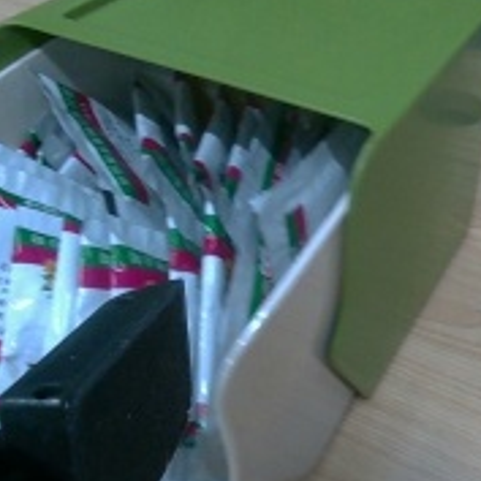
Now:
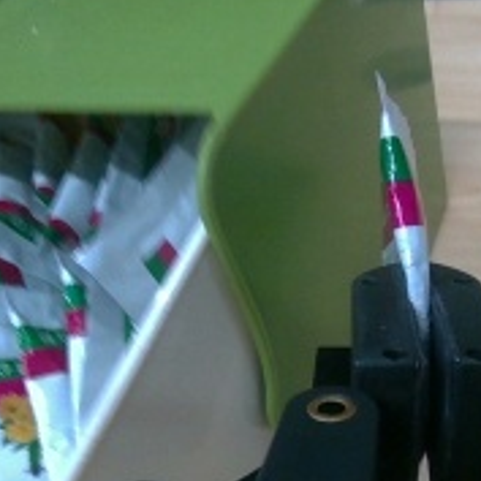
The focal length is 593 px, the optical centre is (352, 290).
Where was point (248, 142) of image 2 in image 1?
[385, 152]
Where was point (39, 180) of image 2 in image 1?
[180, 129]
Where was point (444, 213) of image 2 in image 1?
[464, 239]
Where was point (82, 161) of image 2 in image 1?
[218, 124]
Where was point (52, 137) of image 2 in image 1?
[187, 95]
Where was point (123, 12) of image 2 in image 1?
[284, 19]
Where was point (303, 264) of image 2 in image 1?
[381, 246]
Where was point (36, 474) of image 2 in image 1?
hidden
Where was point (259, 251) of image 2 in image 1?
[365, 228]
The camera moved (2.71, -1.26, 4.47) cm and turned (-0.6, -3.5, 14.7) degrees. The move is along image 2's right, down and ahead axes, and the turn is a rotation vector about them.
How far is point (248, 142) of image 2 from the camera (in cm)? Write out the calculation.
Match in image 1: (385, 152)
Lens distortion: small
Corrected for the turn = (385, 152) rotated by (0.6, 3.5, -14.7) degrees = (384, 136)
Parallax in x = 384 - 248 = 136 px
Pixels from centre = 384 - 352 = 32 px
Depth = (focal length × move right - pixels from centre × move ahead) / parallax = (593 × 2.71 - 32 × 4.47) / 136 = (1607.03 - 143.04) / 136 = 1463.99 / 136 = 10.8 cm
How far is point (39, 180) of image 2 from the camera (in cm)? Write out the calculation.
Match in image 1: (180, 129)
Lens distortion: small
Corrected for the turn = (180, 129) rotated by (0.6, 3.5, -14.7) degrees = (183, 169)
Parallax in x = 183 - 39 = 144 px
Pixels from centre = 183 - 352 = -169 px
Depth = (focal length × move right - pixels from centre × move ahead) / parallax = (593 × 2.71 - (-169) × 4.47) / 144 = (1607.03 - (-755.43)) / 144 = 2362.46 / 144 = 16.4 cm
